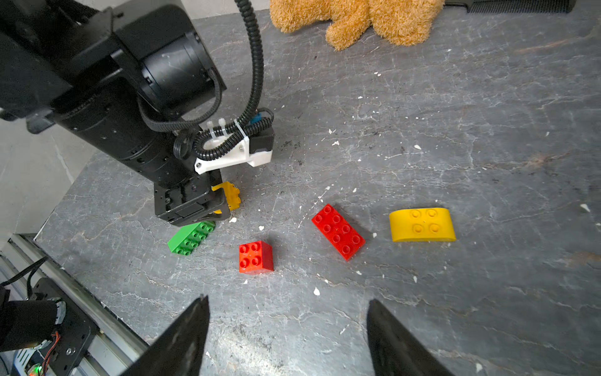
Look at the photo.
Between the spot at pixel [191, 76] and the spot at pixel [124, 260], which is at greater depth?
the spot at pixel [124, 260]
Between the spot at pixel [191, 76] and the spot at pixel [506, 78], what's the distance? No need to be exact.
approximately 41 centimetres
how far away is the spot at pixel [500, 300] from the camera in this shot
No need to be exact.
approximately 21 centimetres
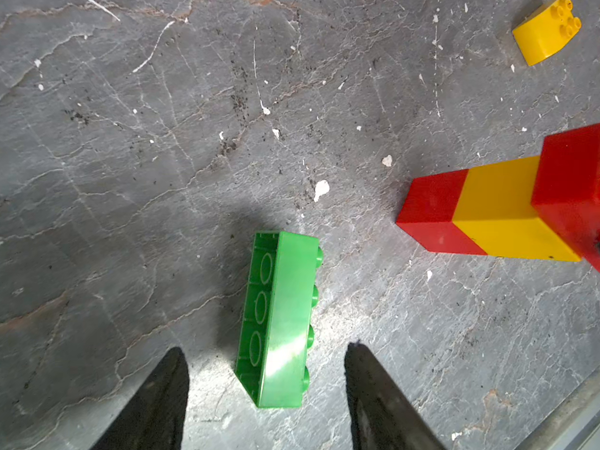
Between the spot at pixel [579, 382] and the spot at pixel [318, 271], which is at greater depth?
the spot at pixel [579, 382]
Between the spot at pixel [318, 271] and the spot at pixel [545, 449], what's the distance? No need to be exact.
approximately 21 centimetres
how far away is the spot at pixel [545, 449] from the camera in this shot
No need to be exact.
approximately 25 centimetres
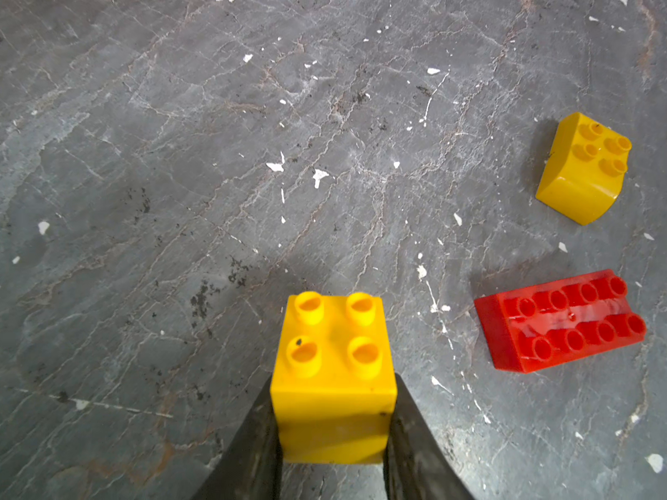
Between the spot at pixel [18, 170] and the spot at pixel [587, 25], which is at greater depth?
the spot at pixel [587, 25]
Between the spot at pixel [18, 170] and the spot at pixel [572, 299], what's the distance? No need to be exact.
approximately 26 centimetres
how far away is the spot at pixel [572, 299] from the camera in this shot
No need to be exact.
approximately 13 centimetres
